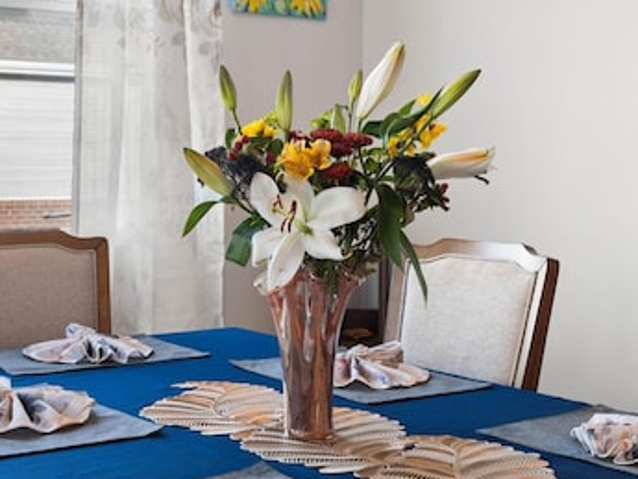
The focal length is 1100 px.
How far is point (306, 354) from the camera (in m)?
1.531
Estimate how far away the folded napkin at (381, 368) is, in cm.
193.8
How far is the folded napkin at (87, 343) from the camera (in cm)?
217.8
